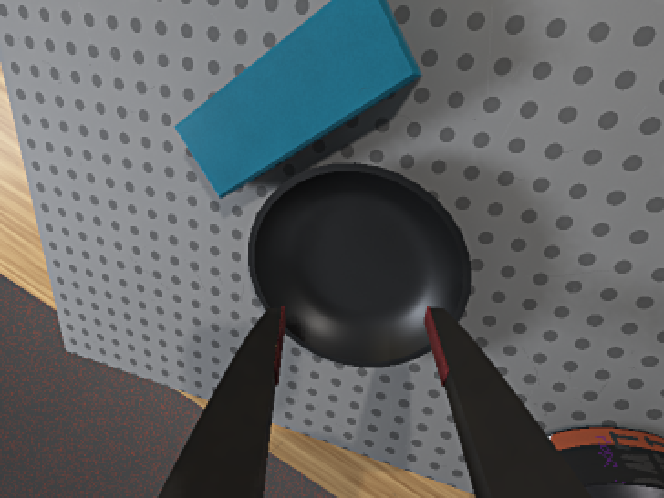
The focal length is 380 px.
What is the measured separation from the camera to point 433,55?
0.133 m

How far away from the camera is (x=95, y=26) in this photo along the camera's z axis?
16.0cm

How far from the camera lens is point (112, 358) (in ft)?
0.811

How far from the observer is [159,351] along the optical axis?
231 millimetres

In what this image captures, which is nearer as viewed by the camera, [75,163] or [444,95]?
[444,95]

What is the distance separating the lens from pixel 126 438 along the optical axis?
4.869 feet

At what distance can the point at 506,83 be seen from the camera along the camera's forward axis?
0.130 m

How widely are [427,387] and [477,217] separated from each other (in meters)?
0.090

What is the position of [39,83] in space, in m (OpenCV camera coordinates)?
(-0.142, -0.081, 0.178)

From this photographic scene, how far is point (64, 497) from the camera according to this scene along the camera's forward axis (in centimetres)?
184.8

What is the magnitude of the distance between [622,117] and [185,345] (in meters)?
0.230

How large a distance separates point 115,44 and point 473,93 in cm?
15.0

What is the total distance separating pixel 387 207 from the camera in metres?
0.153

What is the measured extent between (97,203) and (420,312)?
17.5cm

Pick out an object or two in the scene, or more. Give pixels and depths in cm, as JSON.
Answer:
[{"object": "bowl", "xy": [358, 263], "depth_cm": 16.7}, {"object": "block", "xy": [301, 88], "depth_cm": 12.6}]

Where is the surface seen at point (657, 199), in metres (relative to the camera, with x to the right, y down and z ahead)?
(0.110, -0.017, 0.133)
